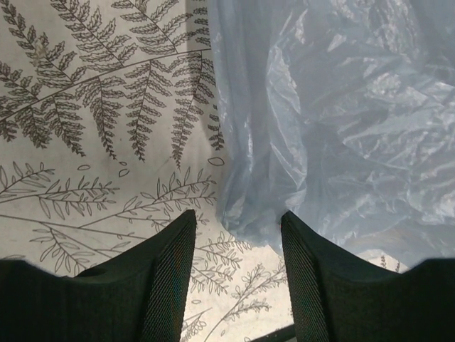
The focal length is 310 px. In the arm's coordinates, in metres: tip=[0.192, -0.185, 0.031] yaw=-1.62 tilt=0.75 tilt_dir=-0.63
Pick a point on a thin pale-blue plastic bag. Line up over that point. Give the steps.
Thin pale-blue plastic bag: pixel (381, 92)
Where the gripper would land: (224, 200)
Gap right in the image ≈ 0.099 m
Gap up in the image ≈ 0.056 m
Image right, in the arm's axes = (cos(yaw), sin(yaw)) = (cos(-1.62), sin(-1.62)) = (-0.049, -0.999)
Image up, in the arm's axes = (-sin(yaw), cos(yaw)) = (0.999, -0.049)
Move = gap right * image right + gap up * image up = 0.099 * (-0.049, -0.999) + 0.056 * (0.999, -0.049) = (0.051, -0.102) m
Target = tip + move = (0.192, -0.185) + (0.051, -0.102) = (0.243, -0.287) m
Length of the move = sqrt(0.051^2 + (-0.102)^2) = 0.114 m
Lined up already (within 0.02 m)? 0.114 >= 0.02, so no
